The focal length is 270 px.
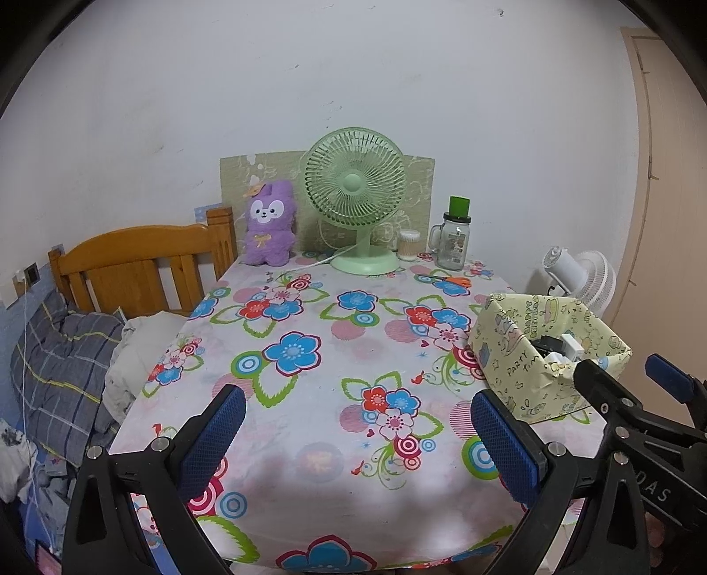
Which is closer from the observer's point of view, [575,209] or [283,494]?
[283,494]

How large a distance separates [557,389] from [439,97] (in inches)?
29.59

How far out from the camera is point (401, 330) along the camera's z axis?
433mm

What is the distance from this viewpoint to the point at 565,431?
242mm

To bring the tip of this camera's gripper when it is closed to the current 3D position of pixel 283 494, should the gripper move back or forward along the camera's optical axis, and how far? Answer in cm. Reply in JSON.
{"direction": "forward", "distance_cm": 6.9}

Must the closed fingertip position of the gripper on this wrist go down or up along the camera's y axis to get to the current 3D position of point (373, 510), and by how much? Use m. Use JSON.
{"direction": "down", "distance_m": 0.141}

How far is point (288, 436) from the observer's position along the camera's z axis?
10.15 inches

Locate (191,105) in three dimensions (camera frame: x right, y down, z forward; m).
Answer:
(-0.466, -0.577, 0.497)

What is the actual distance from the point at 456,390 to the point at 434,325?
0.491 ft

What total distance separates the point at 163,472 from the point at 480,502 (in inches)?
10.13

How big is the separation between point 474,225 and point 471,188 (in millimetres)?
119

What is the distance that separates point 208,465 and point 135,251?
91.4cm

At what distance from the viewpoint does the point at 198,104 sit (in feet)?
1.642

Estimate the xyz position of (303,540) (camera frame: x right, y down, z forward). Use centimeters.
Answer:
(-4.4, 19.1, 16.1)

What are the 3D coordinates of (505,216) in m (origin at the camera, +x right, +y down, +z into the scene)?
(0.480, -0.299, 0.748)

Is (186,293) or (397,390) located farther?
(186,293)

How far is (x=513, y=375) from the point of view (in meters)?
0.259

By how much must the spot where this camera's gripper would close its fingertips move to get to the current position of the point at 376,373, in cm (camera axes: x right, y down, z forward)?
(2.6, 4.8, 21.7)

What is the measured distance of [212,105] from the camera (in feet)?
1.684

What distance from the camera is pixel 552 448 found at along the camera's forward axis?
2.39 inches

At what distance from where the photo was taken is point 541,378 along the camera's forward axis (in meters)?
0.217

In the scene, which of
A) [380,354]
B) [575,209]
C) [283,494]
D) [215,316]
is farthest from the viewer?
[575,209]

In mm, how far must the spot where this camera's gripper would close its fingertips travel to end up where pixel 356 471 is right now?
153

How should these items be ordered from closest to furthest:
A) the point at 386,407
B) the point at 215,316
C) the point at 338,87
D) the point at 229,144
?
the point at 386,407, the point at 215,316, the point at 338,87, the point at 229,144

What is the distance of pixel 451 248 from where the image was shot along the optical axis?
648 millimetres

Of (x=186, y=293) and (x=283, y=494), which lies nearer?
(x=283, y=494)

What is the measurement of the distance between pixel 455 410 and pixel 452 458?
0.068m
